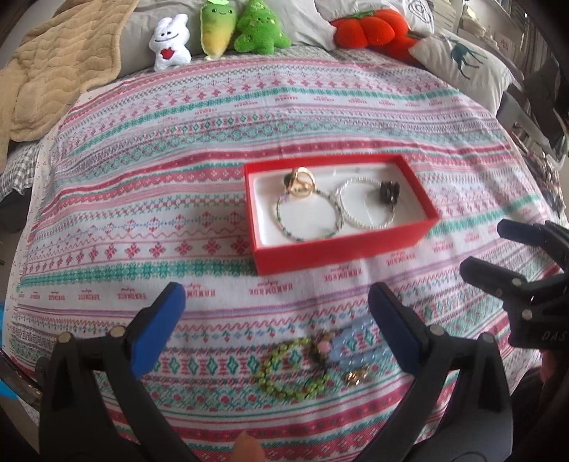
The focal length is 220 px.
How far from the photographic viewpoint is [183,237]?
21.0 centimetres

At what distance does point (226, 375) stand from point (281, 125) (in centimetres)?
30.4

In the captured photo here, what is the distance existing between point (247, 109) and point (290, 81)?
0.381 feet

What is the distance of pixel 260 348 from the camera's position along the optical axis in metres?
0.162

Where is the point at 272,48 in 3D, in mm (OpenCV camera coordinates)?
(-9, -502, 476)

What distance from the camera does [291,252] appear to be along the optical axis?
16.4 centimetres

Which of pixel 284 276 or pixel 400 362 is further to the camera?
pixel 284 276

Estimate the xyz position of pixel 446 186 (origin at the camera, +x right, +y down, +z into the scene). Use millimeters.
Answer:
(261, -59, 257)

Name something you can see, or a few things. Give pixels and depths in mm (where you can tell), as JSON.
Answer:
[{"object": "pearl bracelet", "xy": [366, 208]}, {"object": "green-beaded bracelet", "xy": [307, 216]}, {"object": "dark brooch", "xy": [388, 191], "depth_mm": 199}, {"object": "gold ring", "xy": [301, 182]}, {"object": "beige blanket", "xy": [46, 71]}, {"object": "red box", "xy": [345, 246], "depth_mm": 175}]

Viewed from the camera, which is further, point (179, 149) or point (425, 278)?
point (179, 149)

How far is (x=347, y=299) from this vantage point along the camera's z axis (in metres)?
0.188

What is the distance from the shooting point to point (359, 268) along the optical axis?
0.205 m

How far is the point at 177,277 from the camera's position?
181mm

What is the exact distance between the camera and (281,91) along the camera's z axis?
0.341 metres

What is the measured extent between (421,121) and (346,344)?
43.9 cm

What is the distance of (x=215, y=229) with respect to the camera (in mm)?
218

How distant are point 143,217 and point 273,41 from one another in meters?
0.584

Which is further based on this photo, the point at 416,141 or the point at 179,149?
the point at 416,141
